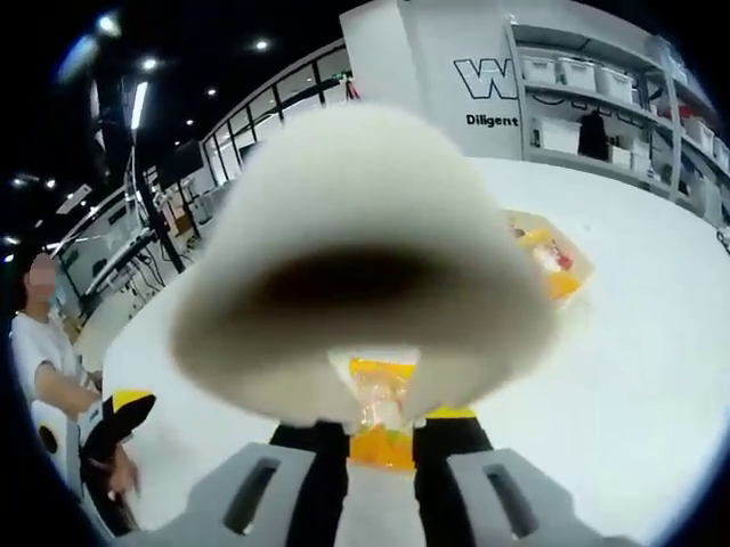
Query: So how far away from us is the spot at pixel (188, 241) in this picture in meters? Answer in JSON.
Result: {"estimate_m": 3.41}
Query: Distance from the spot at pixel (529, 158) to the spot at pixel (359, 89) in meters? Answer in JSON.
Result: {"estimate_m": 1.78}
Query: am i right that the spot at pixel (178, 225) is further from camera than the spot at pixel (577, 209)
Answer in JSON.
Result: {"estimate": true}
